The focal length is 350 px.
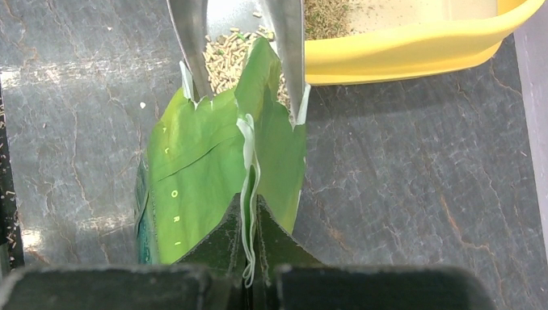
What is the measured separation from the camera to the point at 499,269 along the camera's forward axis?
524 millimetres

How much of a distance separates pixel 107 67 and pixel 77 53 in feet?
0.119

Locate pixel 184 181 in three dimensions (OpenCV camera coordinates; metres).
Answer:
(-0.047, 0.014, 0.180)

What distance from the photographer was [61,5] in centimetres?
39.1

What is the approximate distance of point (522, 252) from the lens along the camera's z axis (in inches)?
21.09

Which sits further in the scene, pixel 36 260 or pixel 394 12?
pixel 394 12

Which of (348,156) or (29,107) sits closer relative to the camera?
(29,107)

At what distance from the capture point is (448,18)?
19.95 inches

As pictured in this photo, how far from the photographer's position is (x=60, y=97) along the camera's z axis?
386mm

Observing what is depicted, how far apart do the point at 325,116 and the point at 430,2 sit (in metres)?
0.232

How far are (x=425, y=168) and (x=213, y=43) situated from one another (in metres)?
0.392

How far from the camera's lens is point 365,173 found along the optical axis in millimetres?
478

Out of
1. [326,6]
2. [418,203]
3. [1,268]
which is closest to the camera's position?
[1,268]

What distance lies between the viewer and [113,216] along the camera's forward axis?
1.291 ft

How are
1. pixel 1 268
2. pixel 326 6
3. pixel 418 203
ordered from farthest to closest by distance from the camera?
pixel 418 203
pixel 326 6
pixel 1 268

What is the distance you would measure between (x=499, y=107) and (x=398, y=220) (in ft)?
0.783

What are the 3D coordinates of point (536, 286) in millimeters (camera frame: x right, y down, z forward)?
(394, 198, 539)

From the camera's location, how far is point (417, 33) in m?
0.344

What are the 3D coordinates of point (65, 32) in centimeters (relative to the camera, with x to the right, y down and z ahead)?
(-24.3, -14.3, 39.1)

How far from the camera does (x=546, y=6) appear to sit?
521 millimetres

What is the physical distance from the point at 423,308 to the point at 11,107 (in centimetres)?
46.5

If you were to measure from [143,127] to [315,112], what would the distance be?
21.9 centimetres

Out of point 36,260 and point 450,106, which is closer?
point 36,260
